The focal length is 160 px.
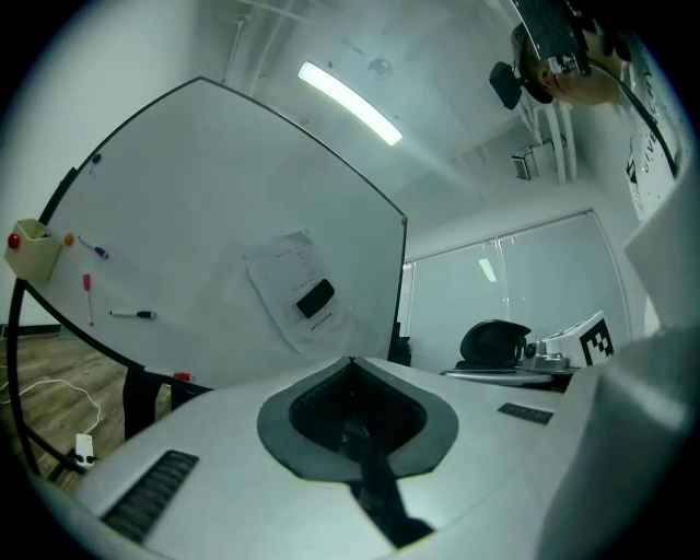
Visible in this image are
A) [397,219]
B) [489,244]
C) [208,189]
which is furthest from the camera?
[489,244]

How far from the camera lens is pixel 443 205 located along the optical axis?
2327 mm

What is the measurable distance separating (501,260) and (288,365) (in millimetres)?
2290

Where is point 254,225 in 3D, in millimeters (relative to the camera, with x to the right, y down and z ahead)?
(-255, -143, 397)

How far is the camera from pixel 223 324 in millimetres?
327

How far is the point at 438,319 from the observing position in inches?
78.65

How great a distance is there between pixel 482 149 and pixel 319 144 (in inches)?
106.11

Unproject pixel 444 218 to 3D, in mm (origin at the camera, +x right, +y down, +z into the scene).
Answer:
(1509, -965, 2325)

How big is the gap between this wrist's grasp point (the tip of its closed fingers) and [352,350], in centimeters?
47.2

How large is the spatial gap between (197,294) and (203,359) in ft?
0.493

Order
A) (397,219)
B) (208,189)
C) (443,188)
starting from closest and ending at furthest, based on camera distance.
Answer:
(208,189) < (397,219) < (443,188)

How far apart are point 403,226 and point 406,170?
217.7 centimetres

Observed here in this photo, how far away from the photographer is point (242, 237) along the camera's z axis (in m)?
0.376

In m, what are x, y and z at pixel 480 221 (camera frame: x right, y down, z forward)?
(1.781, -0.782, 1.834)

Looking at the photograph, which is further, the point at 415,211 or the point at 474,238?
the point at 415,211

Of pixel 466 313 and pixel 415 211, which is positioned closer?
pixel 466 313

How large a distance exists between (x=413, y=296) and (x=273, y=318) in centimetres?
233.0

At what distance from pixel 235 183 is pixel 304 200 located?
0.217 metres

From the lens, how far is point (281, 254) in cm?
43.5

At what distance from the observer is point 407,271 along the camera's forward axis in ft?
8.677

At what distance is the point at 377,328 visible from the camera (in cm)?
62.9

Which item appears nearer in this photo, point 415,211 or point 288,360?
point 288,360

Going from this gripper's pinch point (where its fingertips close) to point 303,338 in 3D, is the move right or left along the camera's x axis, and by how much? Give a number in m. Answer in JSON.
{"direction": "left", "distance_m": 0.137}

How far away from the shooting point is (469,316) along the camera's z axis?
168.7cm

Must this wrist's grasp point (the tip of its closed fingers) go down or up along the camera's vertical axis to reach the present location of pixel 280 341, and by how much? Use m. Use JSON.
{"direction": "down", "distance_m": 0.113}

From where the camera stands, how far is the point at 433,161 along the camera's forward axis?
80.65 inches

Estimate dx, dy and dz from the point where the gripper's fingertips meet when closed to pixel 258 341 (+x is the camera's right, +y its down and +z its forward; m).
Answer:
(-0.235, 0.104, 0.260)
